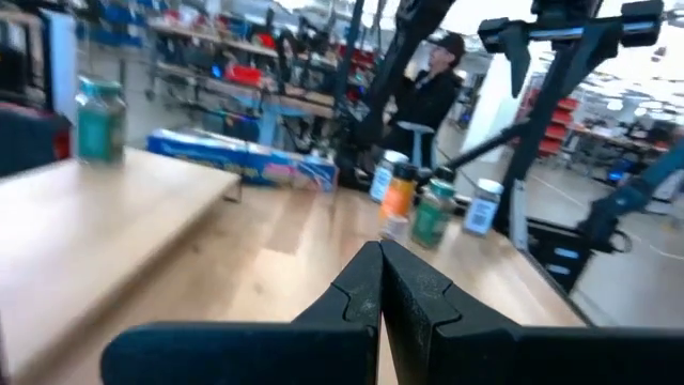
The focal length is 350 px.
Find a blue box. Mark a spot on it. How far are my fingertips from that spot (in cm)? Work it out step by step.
Where the fingertips would meet: at (376, 256), depth ≈ 11.0 cm
Blue box: at (271, 167), depth ≈ 66.1 cm
Ahead = object depth − fingertip depth = 66.1 − 11.0 = 55.1 cm
Right of the fingertips ≈ -14.7 cm
Down from the fingertips ≈ -7.3 cm
Straight-line distance = √(ahead² + right² + down²) = √(55.1² + (-14.7)² + (-7.3)²) = 57.5 cm
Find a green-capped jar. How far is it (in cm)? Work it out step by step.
Pixel: (100, 117)
Opposite edges: (99, 163), (101, 80)
Apparent span = √((101 − 99)² + (163 − 80)²) = 83 px
True span ≈ 10.3 cm
Distance = focal length × true span ÷ apparent span = 350 × 10.3 ÷ 83 = 43.4 cm
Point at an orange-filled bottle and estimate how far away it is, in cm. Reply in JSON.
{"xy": [398, 201], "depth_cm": 60.9}
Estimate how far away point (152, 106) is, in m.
3.564
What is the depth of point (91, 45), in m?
3.541
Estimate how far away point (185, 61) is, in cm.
362.6
